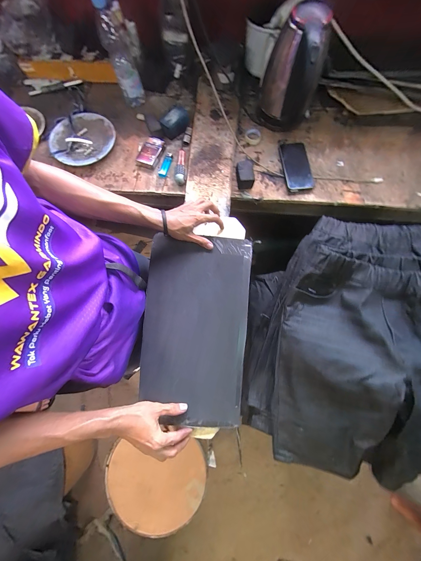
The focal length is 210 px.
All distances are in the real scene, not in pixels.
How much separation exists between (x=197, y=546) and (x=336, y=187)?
1748mm

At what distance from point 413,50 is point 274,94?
351mm

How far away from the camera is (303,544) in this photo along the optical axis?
1043 millimetres

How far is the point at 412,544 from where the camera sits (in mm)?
1123

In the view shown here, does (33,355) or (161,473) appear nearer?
(33,355)

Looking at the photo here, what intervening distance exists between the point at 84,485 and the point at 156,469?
2.241ft

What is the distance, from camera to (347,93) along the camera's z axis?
621 mm

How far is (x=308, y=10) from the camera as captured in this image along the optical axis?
17.17 inches

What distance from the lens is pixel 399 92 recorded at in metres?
0.577

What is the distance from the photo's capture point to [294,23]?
44.6 cm

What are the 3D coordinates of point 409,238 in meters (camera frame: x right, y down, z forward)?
(0.460, -0.098, 0.491)

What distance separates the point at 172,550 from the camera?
1.084 meters

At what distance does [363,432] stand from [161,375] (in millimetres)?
462

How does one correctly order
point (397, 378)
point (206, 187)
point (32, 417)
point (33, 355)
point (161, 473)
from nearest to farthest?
point (33, 355) → point (32, 417) → point (397, 378) → point (206, 187) → point (161, 473)

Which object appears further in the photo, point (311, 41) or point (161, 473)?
point (161, 473)

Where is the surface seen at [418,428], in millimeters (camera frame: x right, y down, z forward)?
(442, 315, 449)

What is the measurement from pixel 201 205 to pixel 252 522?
5.083ft

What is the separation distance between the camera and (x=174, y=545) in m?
1.094

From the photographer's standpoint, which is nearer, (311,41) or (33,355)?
(33,355)

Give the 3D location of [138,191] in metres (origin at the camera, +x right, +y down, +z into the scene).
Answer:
(-0.211, -0.261, 0.617)

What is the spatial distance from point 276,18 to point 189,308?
804 millimetres

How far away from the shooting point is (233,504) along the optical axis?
1.105m

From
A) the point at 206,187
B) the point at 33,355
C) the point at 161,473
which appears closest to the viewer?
the point at 33,355
